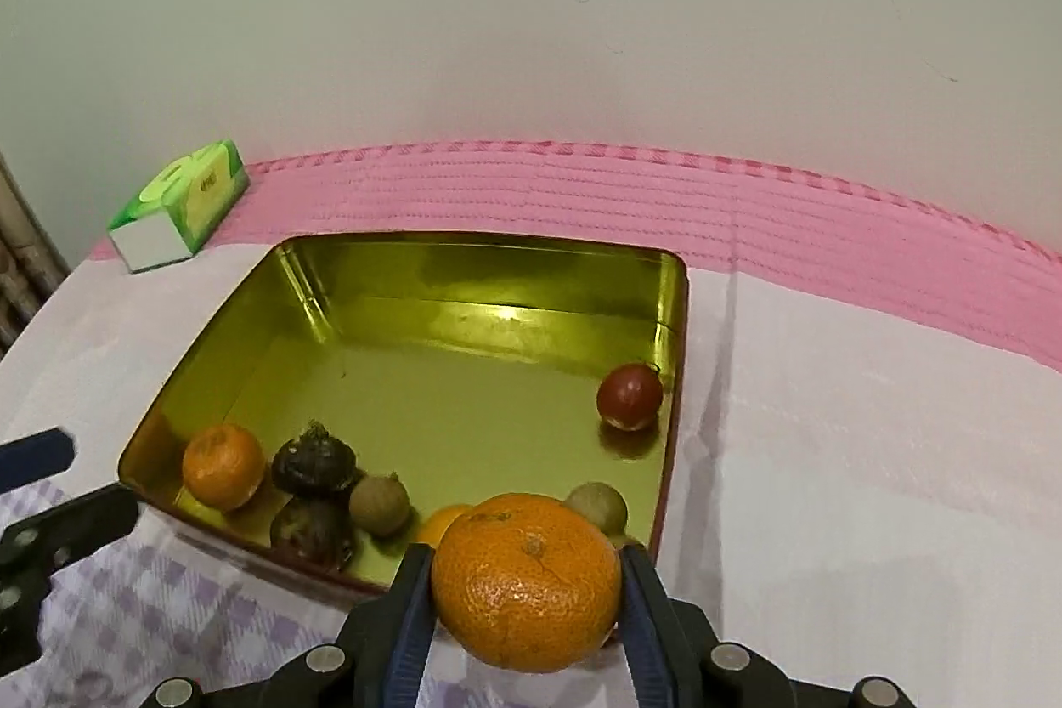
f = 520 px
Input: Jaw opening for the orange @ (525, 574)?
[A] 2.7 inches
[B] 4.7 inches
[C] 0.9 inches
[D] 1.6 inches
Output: [D] 1.6 inches
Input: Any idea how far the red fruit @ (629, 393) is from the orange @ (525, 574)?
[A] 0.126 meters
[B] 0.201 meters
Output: [A] 0.126 meters
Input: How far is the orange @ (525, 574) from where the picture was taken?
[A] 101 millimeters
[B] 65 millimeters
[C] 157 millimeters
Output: [A] 101 millimeters
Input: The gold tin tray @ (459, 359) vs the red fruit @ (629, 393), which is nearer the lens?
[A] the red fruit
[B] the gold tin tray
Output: [A] the red fruit
